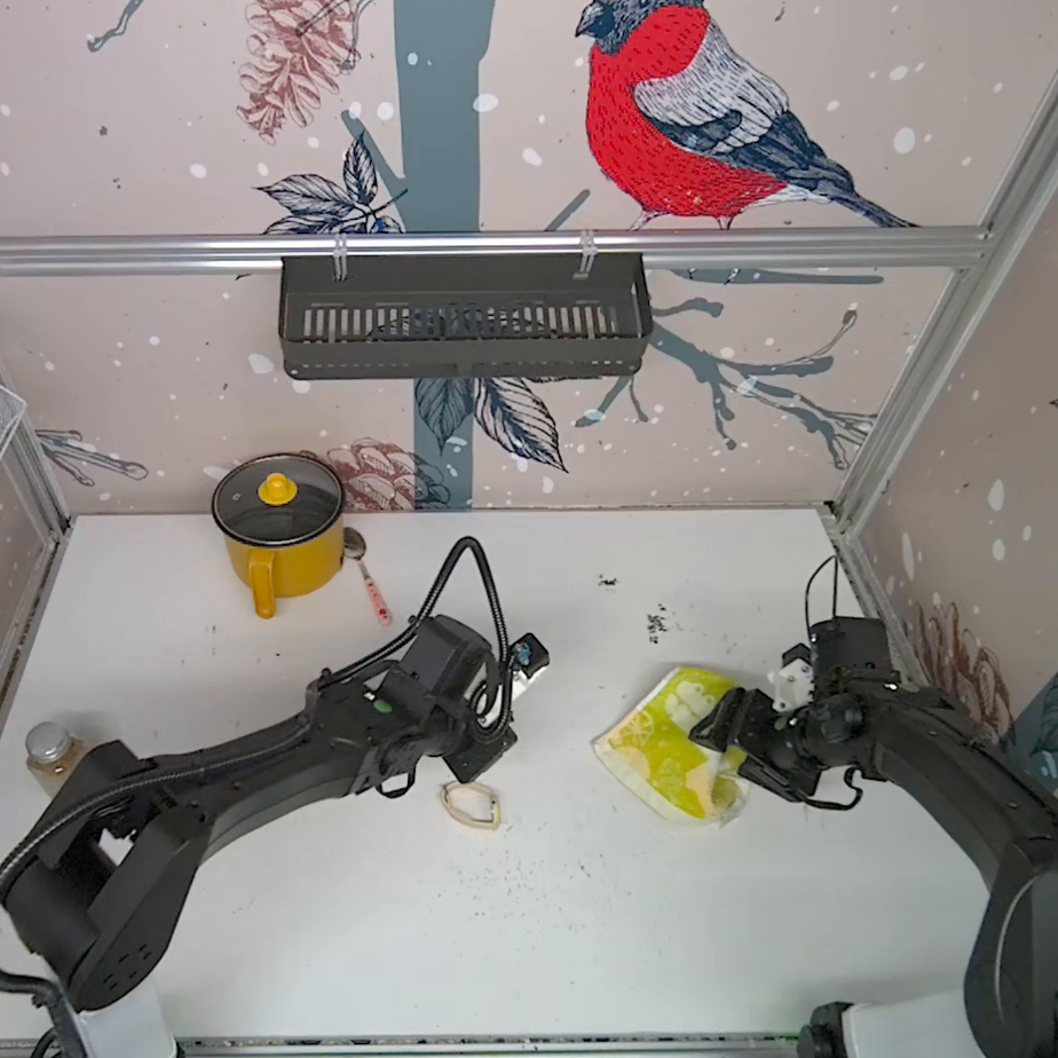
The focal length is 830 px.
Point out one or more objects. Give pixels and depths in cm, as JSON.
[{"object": "pink handled spoon", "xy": [354, 543], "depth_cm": 118.7}, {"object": "yellow pot with lid", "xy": [279, 515], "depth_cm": 110.4}, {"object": "black hanging wire basket", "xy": [458, 321], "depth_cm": 106.2}]
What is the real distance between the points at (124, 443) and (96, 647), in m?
0.295
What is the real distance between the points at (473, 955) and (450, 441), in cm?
67.5
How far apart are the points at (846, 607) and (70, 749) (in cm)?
100.1
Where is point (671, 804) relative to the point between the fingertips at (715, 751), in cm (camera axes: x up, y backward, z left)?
-5.8, -0.4, 4.6
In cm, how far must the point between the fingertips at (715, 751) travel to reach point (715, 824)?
9.0
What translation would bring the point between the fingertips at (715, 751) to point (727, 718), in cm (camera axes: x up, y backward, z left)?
4.9, 7.9, 1.7
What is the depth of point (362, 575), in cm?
115.6
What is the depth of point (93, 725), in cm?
100.0
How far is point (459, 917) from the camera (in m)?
0.867
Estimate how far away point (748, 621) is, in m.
1.133
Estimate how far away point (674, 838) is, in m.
0.921
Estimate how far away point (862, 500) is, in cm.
122.6
